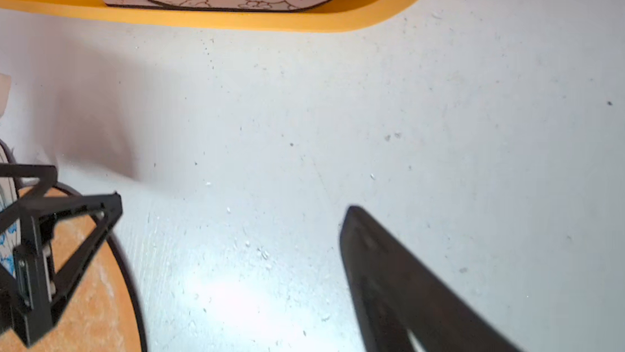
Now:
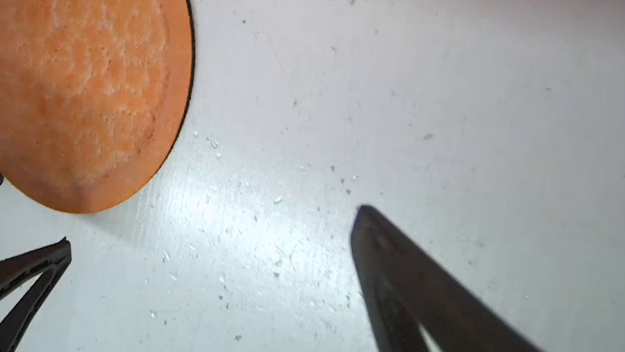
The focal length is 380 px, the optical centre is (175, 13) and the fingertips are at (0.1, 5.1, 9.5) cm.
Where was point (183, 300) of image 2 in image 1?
out of view
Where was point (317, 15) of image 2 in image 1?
[356, 146]
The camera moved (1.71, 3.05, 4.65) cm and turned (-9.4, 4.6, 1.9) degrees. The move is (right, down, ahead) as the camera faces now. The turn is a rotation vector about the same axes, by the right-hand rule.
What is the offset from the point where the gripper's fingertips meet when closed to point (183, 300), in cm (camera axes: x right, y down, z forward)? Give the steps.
Match in image 1: out of view, so can't triangulate
Depth by eye ≈ 22.6 cm
Right of the camera ≈ 0.5 cm
Down from the camera ≈ 16.0 cm
From the fingertips = (right, down, depth) - fingertips = (0.5, 16.0, 22.6) - (0.1, 5.1, 9.5) = (0.4, 10.9, 13.1) cm
Between the fingers? no
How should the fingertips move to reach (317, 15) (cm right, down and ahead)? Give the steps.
Match in image 1: (356, 146)
Lens distortion: small, but non-square pixels can throw off triangulation
Depth by eye ≈ 18.9 cm
Right of the camera = (x - centre x) * depth / focal length = (317 - 175) * 18.9 / 380 = 7.1 cm
Down from the camera = (y - centre y) * depth / focal length = (15 - 13) * 18.9 / 380 = 0.1 cm
From the fingertips = (right, down, depth) - fingertips = (7.1, 0.1, 18.9) - (0.1, 5.1, 9.5) = (7.0, -5.0, 9.4) cm
Between the fingers? no
